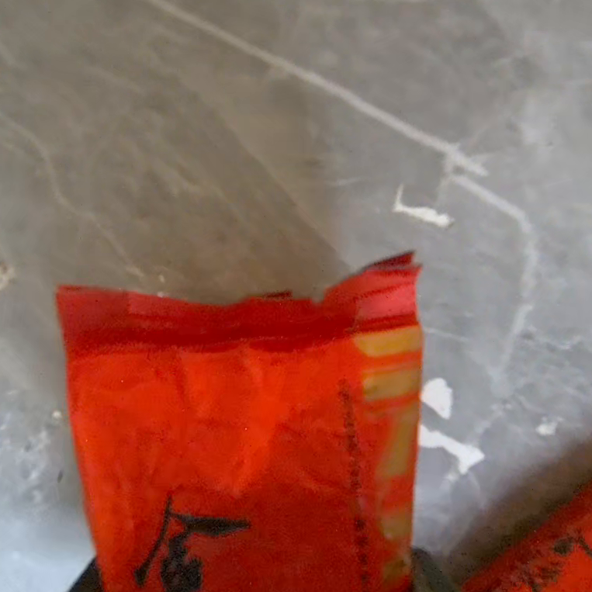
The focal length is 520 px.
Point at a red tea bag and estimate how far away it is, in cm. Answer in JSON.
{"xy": [247, 410], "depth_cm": 7.7}
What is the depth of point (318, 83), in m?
0.099
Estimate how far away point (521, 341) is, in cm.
11.8
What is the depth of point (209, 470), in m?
0.076
